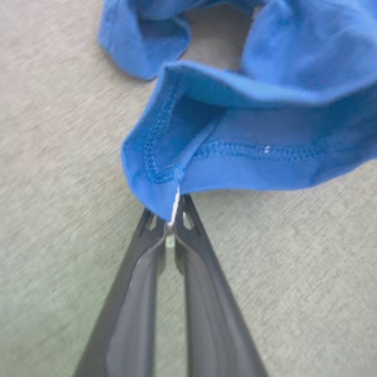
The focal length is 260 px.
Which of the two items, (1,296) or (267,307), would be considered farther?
(267,307)

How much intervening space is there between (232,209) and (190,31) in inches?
4.42

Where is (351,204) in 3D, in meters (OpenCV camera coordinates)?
(0.092, 0.009, 0.155)

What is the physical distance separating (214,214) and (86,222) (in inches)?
2.51

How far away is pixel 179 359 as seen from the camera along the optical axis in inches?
4.53

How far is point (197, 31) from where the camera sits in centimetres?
15.8

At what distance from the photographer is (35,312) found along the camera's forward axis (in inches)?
4.07

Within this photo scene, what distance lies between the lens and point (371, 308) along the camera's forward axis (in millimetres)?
145

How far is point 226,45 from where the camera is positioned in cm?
16.0

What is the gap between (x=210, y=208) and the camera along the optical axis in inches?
5.27

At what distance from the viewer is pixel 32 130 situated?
4.76 inches

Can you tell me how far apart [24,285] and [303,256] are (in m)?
0.14

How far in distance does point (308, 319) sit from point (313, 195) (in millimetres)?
64

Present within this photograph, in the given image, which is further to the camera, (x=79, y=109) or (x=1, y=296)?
(x=79, y=109)

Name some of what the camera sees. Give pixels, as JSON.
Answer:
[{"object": "garment", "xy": [271, 105]}]

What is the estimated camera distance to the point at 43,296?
105 millimetres

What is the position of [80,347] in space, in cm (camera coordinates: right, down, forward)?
(-4.6, 6.8, 10.5)
